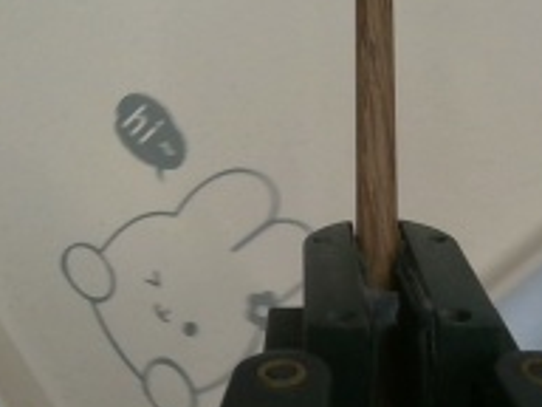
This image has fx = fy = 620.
Tell me if pixel (393,320) is farther away than pixel (117,332). Yes or no?
no
Is a chopstick visible? Yes or no?
yes
How far into the scene is pixel (444,343), counting from the camera in centimetres?
7.4
